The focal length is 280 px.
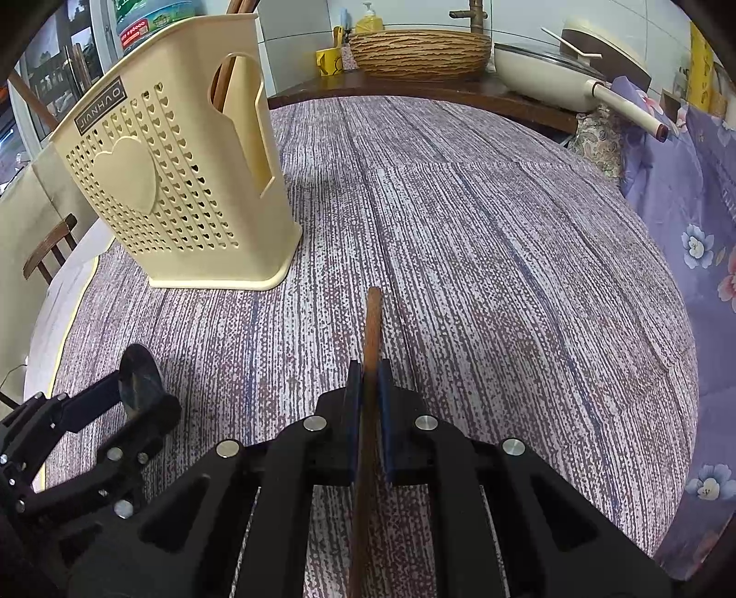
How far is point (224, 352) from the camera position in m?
0.142

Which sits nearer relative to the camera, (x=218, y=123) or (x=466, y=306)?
(x=218, y=123)

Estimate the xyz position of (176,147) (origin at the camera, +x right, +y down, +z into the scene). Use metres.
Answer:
(-0.082, -0.064, 0.088)

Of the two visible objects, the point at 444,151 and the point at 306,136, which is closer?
the point at 444,151

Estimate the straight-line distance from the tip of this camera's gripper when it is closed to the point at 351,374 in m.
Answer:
0.026

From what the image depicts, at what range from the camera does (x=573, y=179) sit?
22.6 centimetres

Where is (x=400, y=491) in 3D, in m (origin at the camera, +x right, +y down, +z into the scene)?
(0.013, 0.079, 0.096)

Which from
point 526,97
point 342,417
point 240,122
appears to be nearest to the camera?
point 342,417

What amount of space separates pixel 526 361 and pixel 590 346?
0.047 m

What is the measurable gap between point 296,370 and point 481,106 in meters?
0.607

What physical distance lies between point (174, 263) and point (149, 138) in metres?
0.097

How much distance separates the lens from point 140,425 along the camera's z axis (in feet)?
0.265

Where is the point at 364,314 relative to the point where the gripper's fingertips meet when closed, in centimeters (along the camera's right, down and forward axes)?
(-0.3, -2.7, 2.0)

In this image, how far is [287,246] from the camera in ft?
0.574

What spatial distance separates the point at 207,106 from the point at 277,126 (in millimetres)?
359

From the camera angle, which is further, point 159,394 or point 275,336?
point 275,336

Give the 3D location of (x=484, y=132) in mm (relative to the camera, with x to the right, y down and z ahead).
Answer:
(148, -211, 297)

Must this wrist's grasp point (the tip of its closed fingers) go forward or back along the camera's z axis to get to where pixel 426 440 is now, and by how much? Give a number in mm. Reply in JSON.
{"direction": "back", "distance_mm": 57}

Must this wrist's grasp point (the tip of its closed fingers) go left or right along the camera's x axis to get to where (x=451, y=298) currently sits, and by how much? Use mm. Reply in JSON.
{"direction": "right", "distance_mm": 44}

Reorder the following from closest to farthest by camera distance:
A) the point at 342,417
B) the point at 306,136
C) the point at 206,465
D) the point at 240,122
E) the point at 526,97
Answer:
the point at 206,465 < the point at 342,417 < the point at 240,122 < the point at 306,136 < the point at 526,97

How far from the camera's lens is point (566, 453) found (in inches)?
3.60

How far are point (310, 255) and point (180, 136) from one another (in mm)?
111

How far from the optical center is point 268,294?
0.541ft

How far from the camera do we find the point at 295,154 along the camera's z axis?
0.285 meters

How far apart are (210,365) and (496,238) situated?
196 millimetres

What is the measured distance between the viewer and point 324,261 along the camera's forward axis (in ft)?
0.574

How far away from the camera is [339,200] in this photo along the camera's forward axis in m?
0.215
